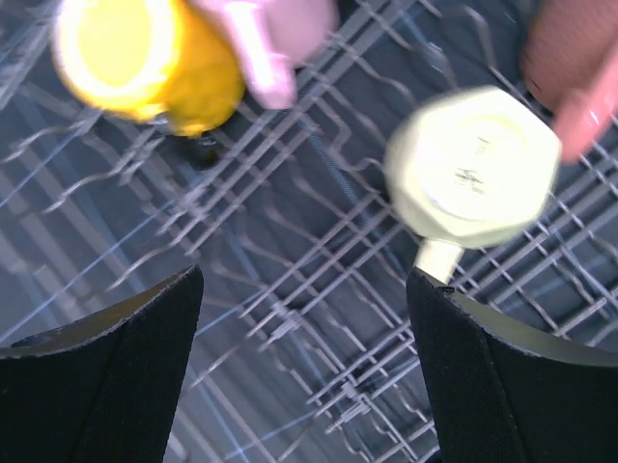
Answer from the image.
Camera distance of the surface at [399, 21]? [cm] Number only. 26.4
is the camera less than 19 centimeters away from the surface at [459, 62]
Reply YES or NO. NO
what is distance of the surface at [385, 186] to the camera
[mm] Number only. 277
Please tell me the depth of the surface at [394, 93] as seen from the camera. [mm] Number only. 270
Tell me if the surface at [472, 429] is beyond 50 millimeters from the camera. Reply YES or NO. YES
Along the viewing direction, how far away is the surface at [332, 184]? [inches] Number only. 11.3
